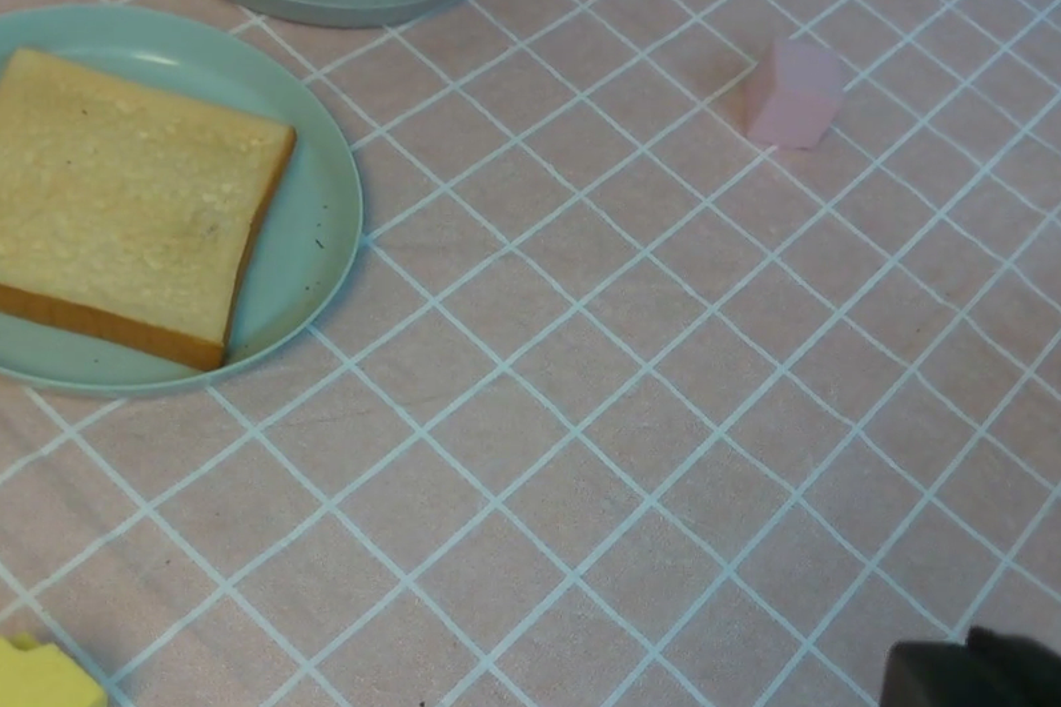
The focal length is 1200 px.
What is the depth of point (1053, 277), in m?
0.657
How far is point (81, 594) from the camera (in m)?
0.418
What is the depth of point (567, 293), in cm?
57.0
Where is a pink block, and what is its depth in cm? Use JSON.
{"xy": [792, 91], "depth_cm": 62.5}
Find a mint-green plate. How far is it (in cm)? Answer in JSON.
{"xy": [160, 51], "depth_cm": 55.6}
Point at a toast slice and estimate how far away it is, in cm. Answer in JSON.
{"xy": [89, 224], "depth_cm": 46.2}
